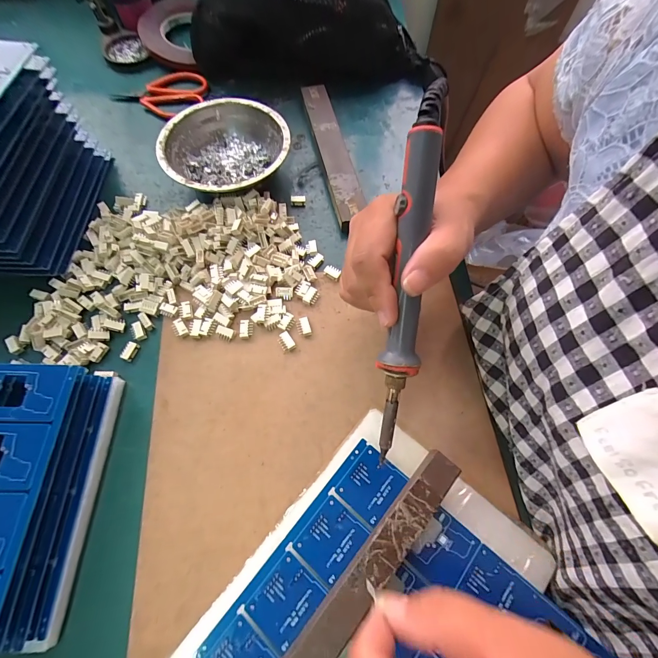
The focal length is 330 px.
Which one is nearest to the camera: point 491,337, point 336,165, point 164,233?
point 491,337

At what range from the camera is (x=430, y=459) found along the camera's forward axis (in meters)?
0.22

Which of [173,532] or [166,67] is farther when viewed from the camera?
[166,67]

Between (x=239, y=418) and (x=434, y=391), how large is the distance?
15.9 centimetres

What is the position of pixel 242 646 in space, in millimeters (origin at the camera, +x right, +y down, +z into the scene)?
(-50, 181, 189)

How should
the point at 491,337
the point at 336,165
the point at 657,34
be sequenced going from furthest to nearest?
the point at 336,165 > the point at 491,337 > the point at 657,34

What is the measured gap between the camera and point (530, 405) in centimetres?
20.6

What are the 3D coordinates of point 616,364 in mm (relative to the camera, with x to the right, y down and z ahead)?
(137, 17, 158)

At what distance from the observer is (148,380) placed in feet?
0.90

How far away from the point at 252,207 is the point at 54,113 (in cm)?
21.0

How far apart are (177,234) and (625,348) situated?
0.33 m

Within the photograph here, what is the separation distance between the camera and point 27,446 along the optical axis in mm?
214

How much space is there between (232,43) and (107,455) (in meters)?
0.45

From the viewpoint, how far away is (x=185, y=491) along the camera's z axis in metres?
0.24

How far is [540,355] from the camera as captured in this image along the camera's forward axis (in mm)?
188

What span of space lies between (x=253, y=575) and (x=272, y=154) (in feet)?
1.24

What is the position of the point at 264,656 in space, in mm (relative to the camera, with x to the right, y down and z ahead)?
(-36, 186, 188)

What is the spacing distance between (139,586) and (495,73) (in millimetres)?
921

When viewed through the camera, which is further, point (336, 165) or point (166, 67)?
point (166, 67)

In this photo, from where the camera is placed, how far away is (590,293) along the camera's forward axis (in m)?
0.17

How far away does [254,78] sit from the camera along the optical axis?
0.42m

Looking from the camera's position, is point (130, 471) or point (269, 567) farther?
point (130, 471)

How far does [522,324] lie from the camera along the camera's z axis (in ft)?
0.66
